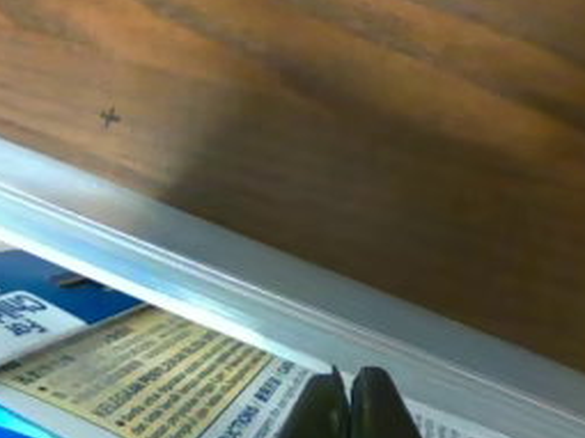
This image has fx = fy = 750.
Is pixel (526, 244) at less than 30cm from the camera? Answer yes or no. Yes
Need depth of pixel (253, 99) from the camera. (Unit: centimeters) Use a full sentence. The depth of pixel (253, 99) is 19.9cm.
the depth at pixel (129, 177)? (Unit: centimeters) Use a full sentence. Along the camera's viewing axis, pixel (129, 177) is 20.9cm out.
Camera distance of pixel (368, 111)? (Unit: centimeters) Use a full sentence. Seen from the camera, pixel (368, 111) lies at a depth of 19.3cm.
